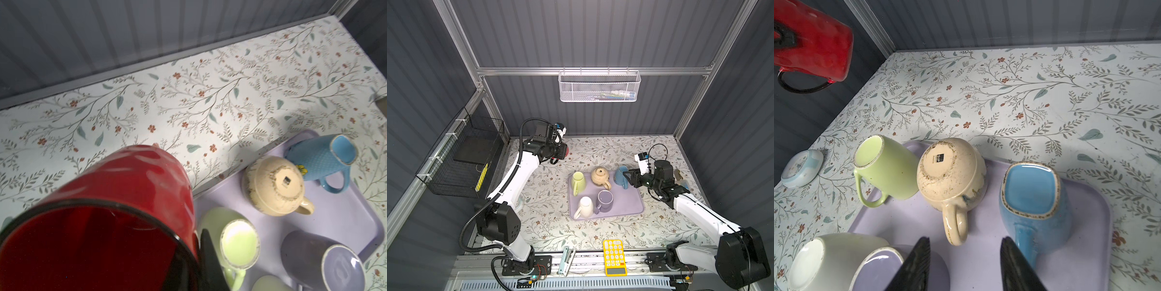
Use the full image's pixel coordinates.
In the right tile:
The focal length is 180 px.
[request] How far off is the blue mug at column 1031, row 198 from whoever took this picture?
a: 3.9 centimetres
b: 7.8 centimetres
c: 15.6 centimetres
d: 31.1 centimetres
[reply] c
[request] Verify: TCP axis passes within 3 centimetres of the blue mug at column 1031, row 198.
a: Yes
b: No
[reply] b
